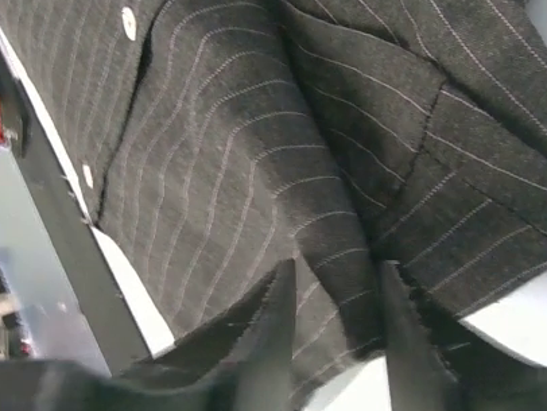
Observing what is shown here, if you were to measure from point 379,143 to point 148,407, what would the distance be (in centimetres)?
12.9

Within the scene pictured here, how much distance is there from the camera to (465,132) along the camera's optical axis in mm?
134

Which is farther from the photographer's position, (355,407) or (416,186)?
(355,407)

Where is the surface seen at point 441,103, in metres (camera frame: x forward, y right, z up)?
(0.136, 0.045, 0.027)

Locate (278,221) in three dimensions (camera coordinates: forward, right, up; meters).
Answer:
(0.163, 0.002, -0.005)

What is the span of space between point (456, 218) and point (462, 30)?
5.1 cm

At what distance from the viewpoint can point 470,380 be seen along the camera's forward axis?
0.067m

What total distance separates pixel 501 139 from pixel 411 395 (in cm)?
7.9

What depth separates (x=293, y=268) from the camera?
0.138m

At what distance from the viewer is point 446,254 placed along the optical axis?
0.493 ft

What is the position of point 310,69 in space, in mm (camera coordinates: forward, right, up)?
(177, 13, 46)

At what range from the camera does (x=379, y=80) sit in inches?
6.00

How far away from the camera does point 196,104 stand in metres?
0.182

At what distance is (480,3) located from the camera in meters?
0.121

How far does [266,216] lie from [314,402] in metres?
0.129

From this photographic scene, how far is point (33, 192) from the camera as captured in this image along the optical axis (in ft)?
2.009

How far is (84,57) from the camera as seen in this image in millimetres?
241

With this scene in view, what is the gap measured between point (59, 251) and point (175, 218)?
407 millimetres

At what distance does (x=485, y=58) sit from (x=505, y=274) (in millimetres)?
59

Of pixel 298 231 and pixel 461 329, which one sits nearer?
pixel 461 329

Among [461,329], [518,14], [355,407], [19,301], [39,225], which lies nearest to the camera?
[461,329]

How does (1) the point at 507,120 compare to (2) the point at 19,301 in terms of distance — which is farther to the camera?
(2) the point at 19,301

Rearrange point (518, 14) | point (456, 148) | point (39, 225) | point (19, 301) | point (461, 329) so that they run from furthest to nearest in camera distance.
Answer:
point (19, 301)
point (39, 225)
point (456, 148)
point (518, 14)
point (461, 329)
